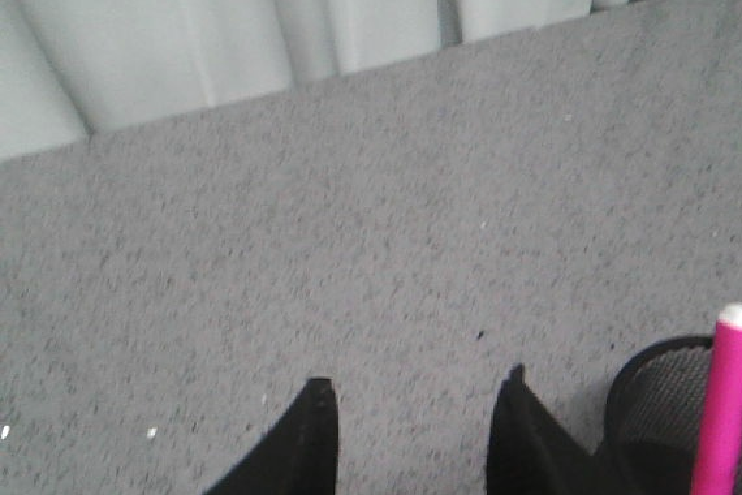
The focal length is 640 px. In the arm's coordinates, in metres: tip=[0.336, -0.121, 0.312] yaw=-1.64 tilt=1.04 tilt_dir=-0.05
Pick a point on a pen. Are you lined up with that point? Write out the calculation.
Pen: pixel (724, 431)
Going straight down, the gripper lands: below the image
Error right in the image ≈ 0.115 m
Error up in the image ≈ 0.050 m
Image right, in the arm's axes = (cos(yaw), sin(yaw)) = (cos(-1.64), sin(-1.64)) = (-0.069, -0.998)
Image up, in the arm's axes = (-sin(yaw), cos(yaw)) = (0.998, -0.069)
Move = error right × image right + error up × image up = 0.115 × (-0.069, -0.998) + 0.050 × (0.998, -0.069) = (0.042, -0.118) m
New position = tip + move = (0.336, -0.121) + (0.042, -0.118) = (0.378, -0.239) m
Length of the move = √(0.042² + (-0.118)²) = 0.125 m
Lined up (within 0.02 m)? 0.125 ≥ 0.02, so no
